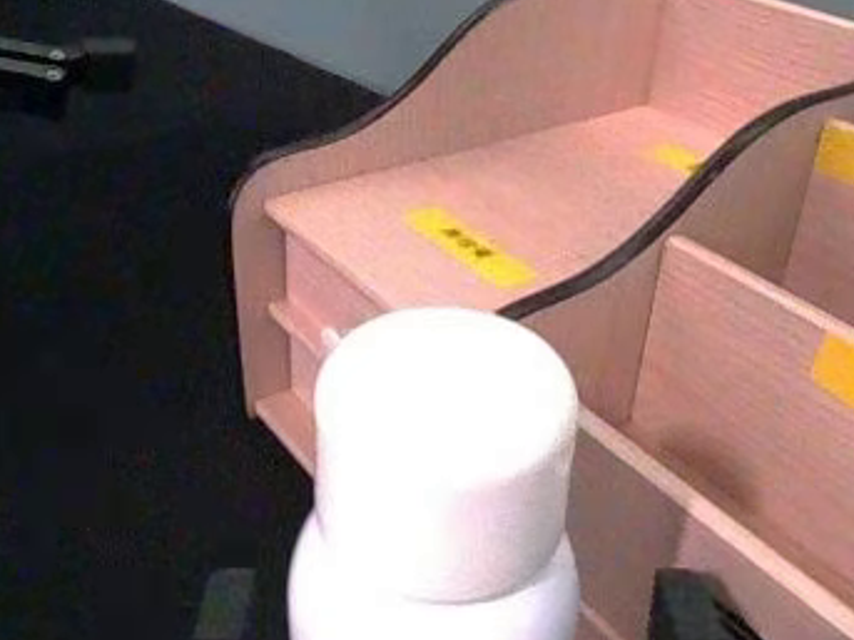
A gripper closing on the cap at (446, 407) needs an opening of about 3.3 cm.
From the lens, the bottle at (434, 598) is about 12.8 cm away.
